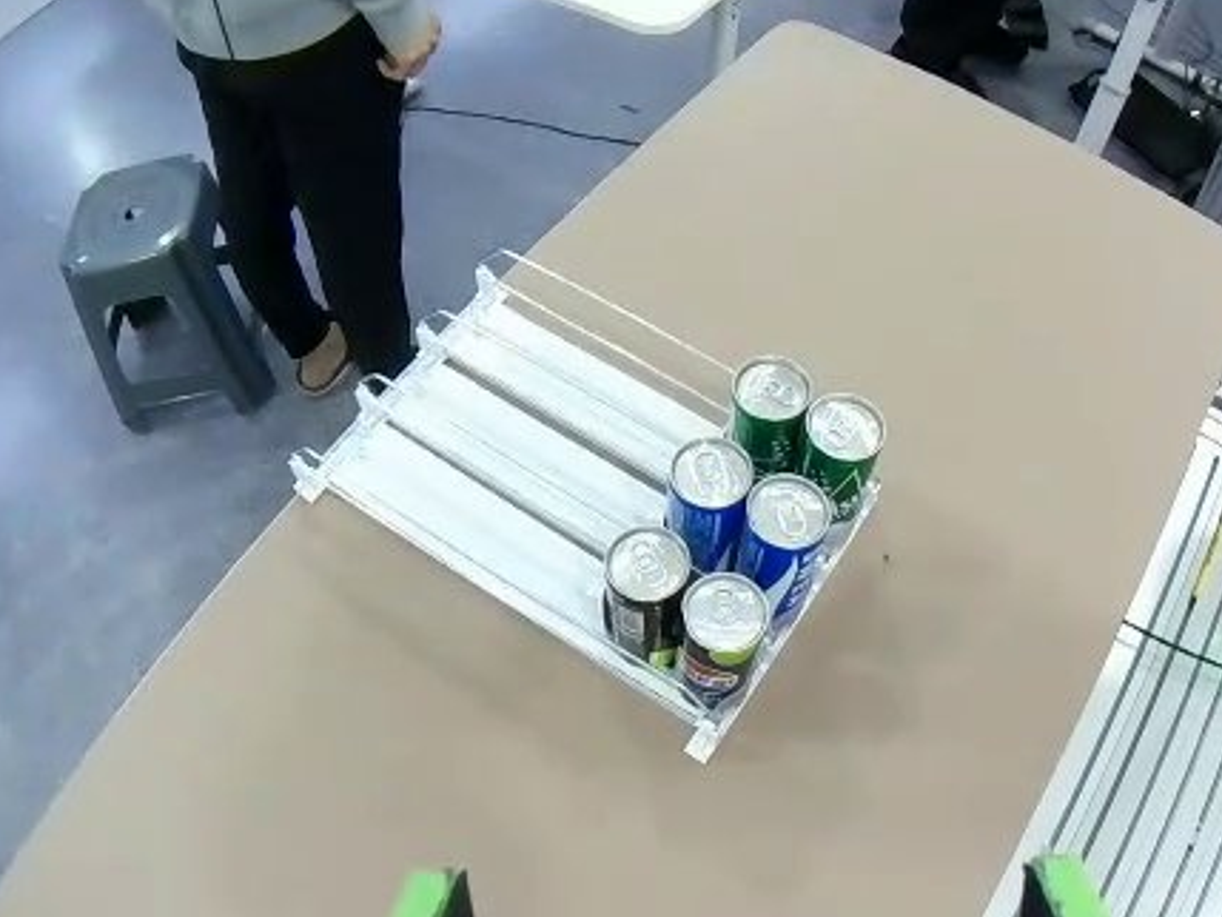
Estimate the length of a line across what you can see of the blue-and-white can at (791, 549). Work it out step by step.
True size ≈ 4.8 cm
Opposite edges: (745, 534), (818, 558)
Size in pixels = √((818 - 745)² + (558 - 534)²) = 77 px
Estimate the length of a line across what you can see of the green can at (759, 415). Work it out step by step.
True size ≈ 4.4 cm
Opposite edges: (734, 414), (802, 419)
Size in pixels = √((802 - 734)² + (419 - 414)²) = 68 px
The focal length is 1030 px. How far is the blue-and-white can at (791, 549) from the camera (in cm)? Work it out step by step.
Depth = focal length · true size / size in pixels = 1030 · 4.8 / 77 = 64.2 cm
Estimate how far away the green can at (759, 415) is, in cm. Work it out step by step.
Depth = focal length · true size / size in pixels = 1030 · 4.4 / 68 = 66.6 cm
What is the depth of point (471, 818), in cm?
65.4
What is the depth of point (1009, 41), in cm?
242.6
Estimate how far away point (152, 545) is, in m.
1.637
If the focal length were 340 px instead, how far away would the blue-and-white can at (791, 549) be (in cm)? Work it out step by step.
Depth = focal length · true size / size in pixels = 340 · 4.8 / 77 = 21.2 cm
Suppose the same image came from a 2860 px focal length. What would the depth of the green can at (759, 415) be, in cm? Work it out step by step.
Depth = focal length · true size / size in pixels = 2860 · 4.4 / 68 = 185.1 cm
